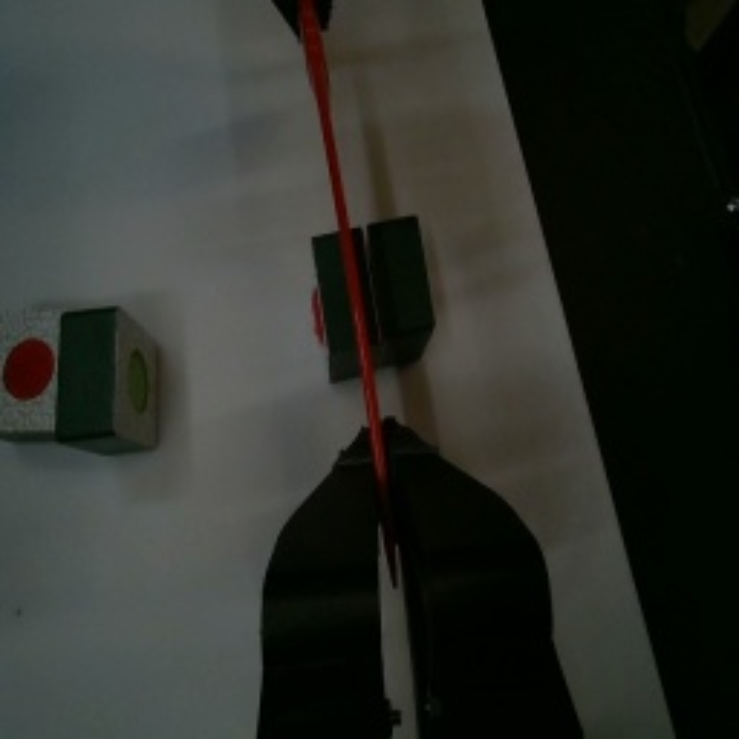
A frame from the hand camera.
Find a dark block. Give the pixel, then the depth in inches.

column 402, row 284, 5.7 inches

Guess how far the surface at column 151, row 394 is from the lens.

Approximately 6.6 inches.

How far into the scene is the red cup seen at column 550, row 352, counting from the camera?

I don't see any red cup in this image.

